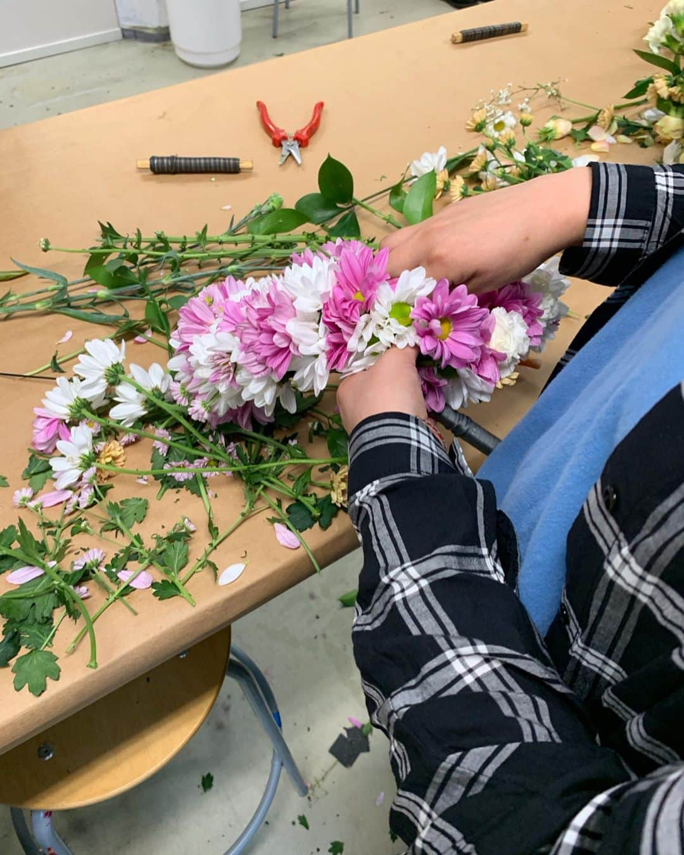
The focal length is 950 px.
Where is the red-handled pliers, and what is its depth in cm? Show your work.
Position in the image: (287, 138)
Edges: (266, 129), (312, 135)
Size in pixels = √((312 - 266)² + (135 - 129)²) = 46 px
Real size ≈ 6.7 cm
Depth = focal length × real size / size in pixels = 950 × 6.7 / 46 = 138.4 cm
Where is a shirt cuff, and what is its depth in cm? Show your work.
Position in the image: (393, 449)
Edges: (349, 454), (443, 446)
Size in pixels = √((443 - 349)² + (454 - 446)²) = 94 px
Real size ≈ 8.5 cm
Depth = focal length × real size / size in pixels = 950 × 8.5 / 94 = 85.9 cm
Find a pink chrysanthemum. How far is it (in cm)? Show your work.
Position in the image: (266, 332)
Edges: (264, 373), (271, 282)
Size in pixels = √((271 - 264)² + (373 - 282)²) = 91 px
Real size ≈ 8.6 cm
Depth = focal length × real size / size in pixels = 950 × 8.6 / 91 = 89.8 cm
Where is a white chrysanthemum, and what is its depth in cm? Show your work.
Position in the image: (399, 308)
Edges: (383, 344), (418, 268)
Size in pixels = √((418 - 383)² + (344 - 268)²) = 84 px
Real size ≈ 7.9 cm
Depth = focal length × real size / size in pixels = 950 × 7.9 / 84 = 89.3 cm
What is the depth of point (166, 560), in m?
0.91
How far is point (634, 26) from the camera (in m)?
1.67
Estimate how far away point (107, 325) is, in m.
1.13
